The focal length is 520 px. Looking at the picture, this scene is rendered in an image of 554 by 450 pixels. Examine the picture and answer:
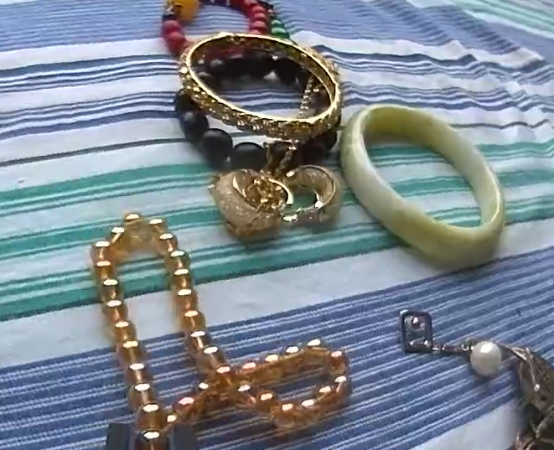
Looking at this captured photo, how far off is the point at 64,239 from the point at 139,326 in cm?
3.8

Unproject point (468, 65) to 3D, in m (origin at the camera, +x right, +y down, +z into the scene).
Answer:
(0.127, -0.104, 0.308)

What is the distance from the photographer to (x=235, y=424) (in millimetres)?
130

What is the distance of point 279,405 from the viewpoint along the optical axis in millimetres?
131

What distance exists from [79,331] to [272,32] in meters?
0.18

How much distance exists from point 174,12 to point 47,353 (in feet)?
0.60

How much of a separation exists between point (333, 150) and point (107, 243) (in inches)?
4.07

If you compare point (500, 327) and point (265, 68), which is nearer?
point (500, 327)

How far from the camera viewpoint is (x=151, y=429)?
118 millimetres

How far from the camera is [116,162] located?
0.17 meters

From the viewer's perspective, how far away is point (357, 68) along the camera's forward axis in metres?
0.26

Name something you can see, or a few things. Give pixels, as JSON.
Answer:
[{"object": "amber bead necklace", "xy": [143, 333]}, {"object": "pale green bangle", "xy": [424, 182]}, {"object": "gold bangle", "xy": [261, 85]}]

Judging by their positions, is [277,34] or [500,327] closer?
[500,327]

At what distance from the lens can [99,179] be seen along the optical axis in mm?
167

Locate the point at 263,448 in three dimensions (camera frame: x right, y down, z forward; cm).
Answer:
(-0.2, 5.8, 12.7)

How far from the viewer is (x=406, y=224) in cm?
18.6

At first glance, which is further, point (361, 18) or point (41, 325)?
point (361, 18)

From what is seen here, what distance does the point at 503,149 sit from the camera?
26.0 cm
